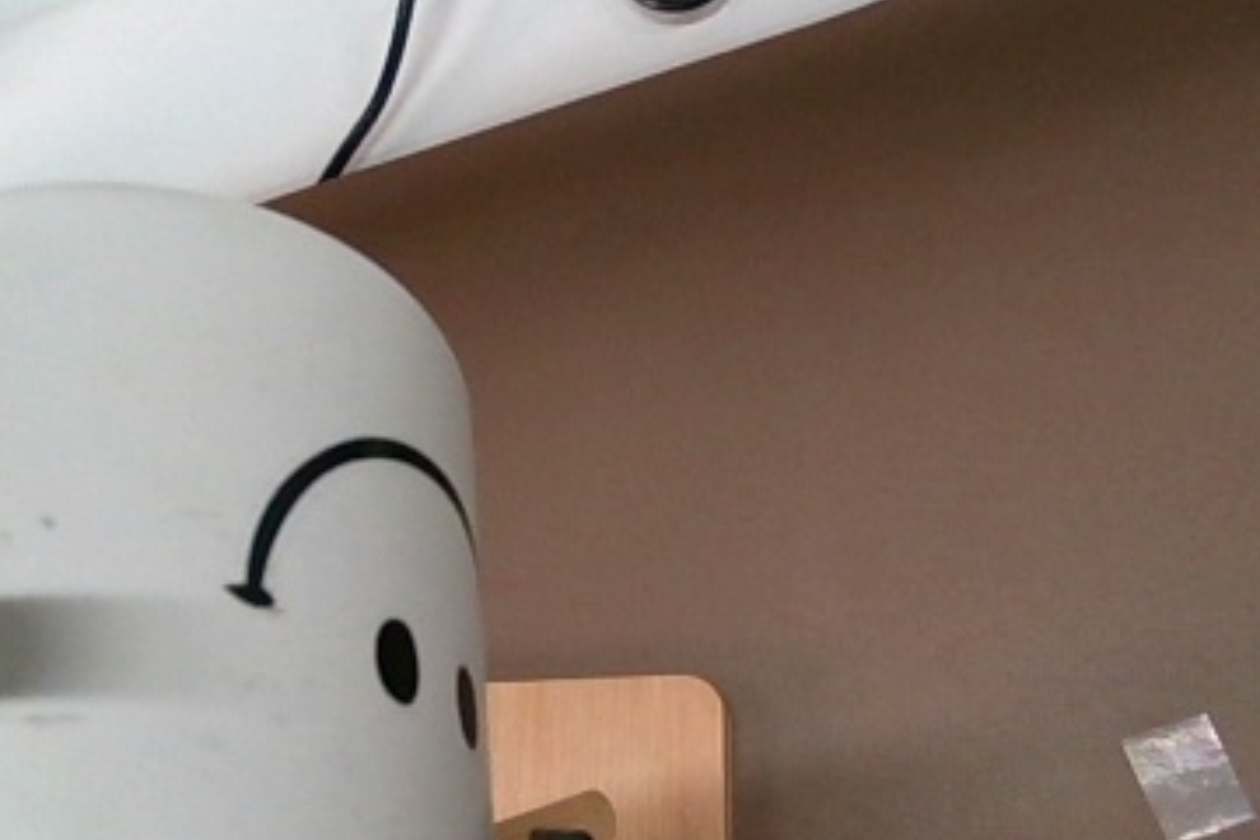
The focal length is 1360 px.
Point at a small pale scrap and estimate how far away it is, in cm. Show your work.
Position in the image: (1184, 771)
Endpoints: (1164, 727), (1213, 831)
Size in pixels = √((1213 − 1164)² + (831 − 727)²) = 115 px
Real size ≈ 2.9 cm
Distance from the camera = focal length × real size ÷ size in pixels = 1360 × 2.9 ÷ 115 = 34.3 cm
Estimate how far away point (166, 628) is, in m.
0.124
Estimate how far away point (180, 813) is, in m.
0.115
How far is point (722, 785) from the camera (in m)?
0.385
